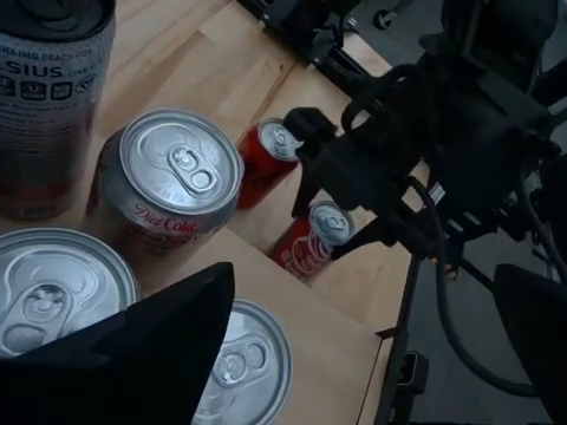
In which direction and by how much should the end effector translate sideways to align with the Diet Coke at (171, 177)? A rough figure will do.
80 mm left or so.
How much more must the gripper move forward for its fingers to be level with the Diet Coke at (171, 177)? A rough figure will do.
Estimated 64 mm.
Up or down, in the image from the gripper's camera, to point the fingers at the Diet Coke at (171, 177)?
Needs to go up.
